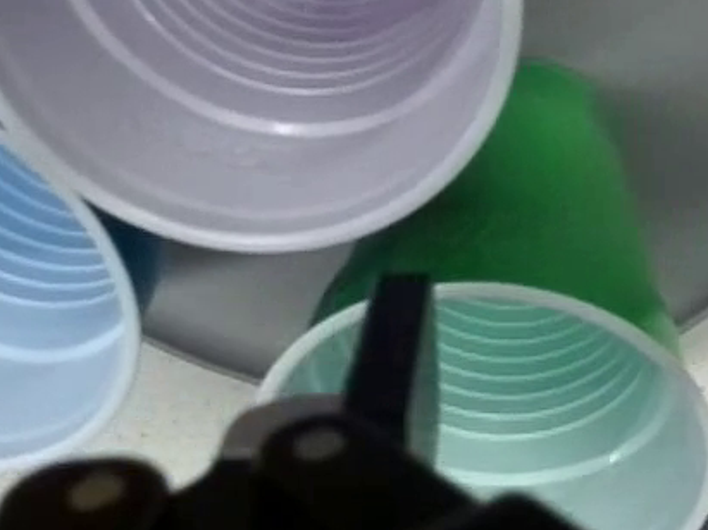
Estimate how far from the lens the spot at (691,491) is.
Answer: 25.6 centimetres
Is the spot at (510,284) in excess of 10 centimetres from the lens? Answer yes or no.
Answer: yes
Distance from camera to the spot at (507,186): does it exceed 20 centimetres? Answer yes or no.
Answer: yes
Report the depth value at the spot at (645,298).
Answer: 23.9 centimetres
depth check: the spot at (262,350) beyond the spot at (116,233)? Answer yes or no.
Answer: yes
